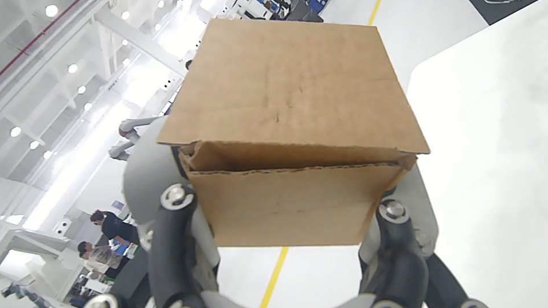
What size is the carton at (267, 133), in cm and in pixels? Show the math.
Actual span ≈ 8.0 cm
Edges: (160, 131), (425, 138)
Apparent span = √((425 − 160)² + (138 − 131)²) = 265 px
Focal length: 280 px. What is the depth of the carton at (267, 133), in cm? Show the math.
Distance = focal length × actual span / apparent span = 280 × 8.0 / 265 = 8.5 cm
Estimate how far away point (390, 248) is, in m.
0.081
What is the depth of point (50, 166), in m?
6.486
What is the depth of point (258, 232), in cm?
12.1
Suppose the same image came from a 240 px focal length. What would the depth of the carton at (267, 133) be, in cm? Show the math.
Distance = focal length × actual span / apparent span = 240 × 8.0 / 265 = 7.2 cm
